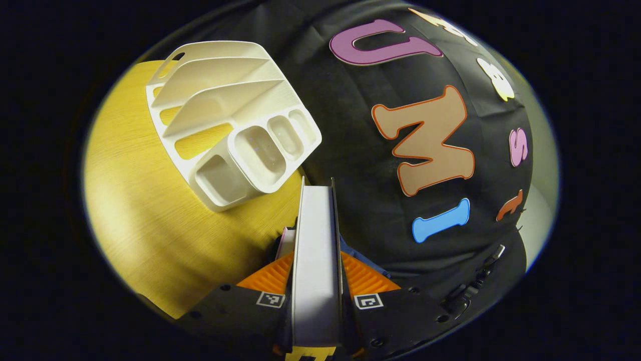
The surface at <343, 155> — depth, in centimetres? 49cm.
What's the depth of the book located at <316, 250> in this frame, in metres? 0.12m.
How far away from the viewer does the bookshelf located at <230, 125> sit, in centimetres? 33cm.
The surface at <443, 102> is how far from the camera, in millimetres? 293mm.
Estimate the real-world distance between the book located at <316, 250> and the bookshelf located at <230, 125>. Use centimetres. 37cm.
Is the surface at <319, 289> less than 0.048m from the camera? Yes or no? No.
